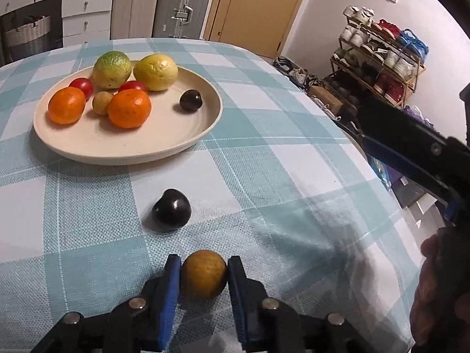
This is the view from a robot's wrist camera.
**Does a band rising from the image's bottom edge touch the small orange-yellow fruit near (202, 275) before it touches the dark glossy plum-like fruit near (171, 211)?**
yes

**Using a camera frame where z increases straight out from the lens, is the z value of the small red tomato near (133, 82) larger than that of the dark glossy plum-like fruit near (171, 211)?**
yes

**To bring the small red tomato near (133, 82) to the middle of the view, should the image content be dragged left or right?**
right

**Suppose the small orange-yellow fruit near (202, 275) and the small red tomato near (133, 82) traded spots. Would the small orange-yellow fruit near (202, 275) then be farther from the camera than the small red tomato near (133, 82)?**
yes

